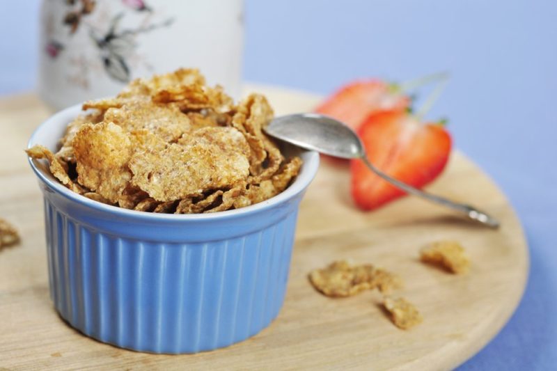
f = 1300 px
Prompt: need distance the spoon handle @ (x=436, y=198) to the whole grain flake crumb @ (x=351, y=279)
Response: 2.6 in

Prompt: Please give distance of the blue ceramic ramekin @ (x=166, y=264) from the halved strawberry @ (x=397, y=156).
Response: 6.1 in

Prompt: would the halved strawberry @ (x=397, y=156) be more than 0.7 in across
(Y/N)
Response: Y

Prompt: Figure out whether the whole grain flake crumb @ (x=351, y=279) or the blue ceramic ramekin is nearer the camera.
Response: the blue ceramic ramekin

Prompt: How long does the whole grain flake crumb @ (x=351, y=279) measure from end to end?
Response: 1.2 in

